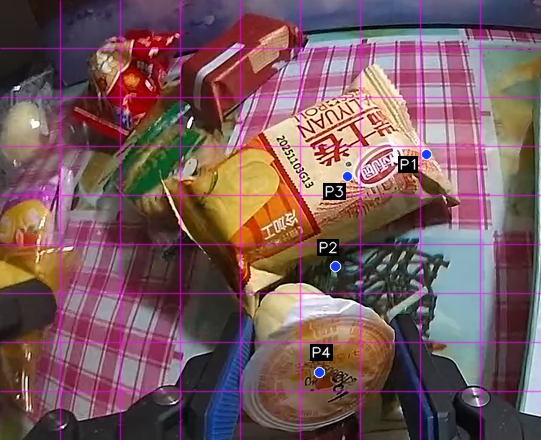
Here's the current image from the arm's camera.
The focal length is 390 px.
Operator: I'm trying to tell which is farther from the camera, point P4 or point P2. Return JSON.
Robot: {"answer": "point P2"}
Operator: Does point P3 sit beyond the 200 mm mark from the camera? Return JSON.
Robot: {"answer": false}
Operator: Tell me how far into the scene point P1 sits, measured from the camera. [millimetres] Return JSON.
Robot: {"answer_mm": 133}
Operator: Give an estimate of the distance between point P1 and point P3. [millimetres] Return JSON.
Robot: {"answer_mm": 33}
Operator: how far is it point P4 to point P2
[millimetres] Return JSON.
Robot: {"answer_mm": 55}
